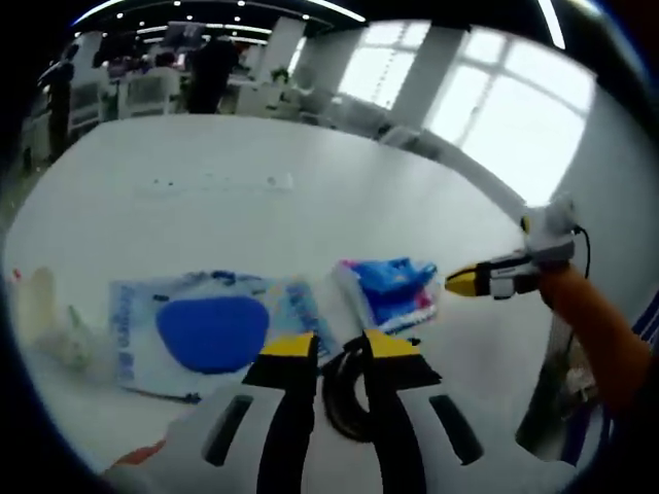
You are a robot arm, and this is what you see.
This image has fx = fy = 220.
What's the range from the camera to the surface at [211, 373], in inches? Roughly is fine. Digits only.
5
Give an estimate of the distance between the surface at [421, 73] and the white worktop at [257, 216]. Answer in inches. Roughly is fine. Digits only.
123
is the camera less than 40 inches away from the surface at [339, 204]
yes
